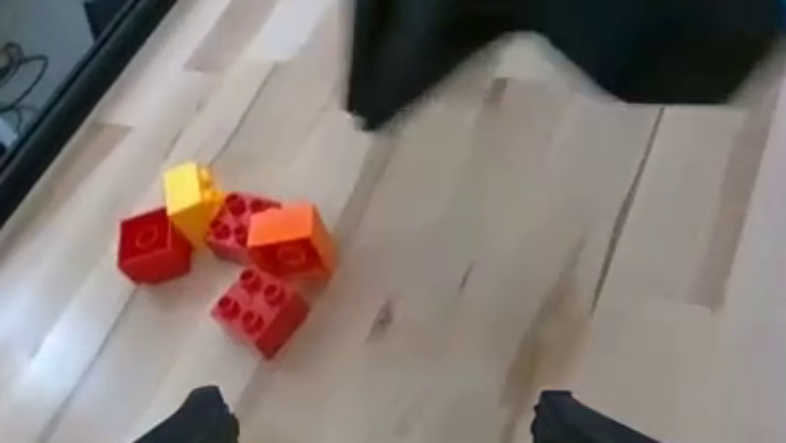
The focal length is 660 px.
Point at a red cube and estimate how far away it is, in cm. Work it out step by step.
Position in the image: (260, 309)
Edge pixels: (232, 286), (291, 335)
Apparent span = sqrt((291 - 232)^2 + (335 - 286)^2) = 77 px
True span ≈ 3.6 cm
Distance from the camera = focal length * true span / apparent span = 660 * 3.6 / 77 = 30.9 cm
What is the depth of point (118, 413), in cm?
32.2
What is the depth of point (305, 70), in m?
0.409
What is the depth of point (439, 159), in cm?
33.7
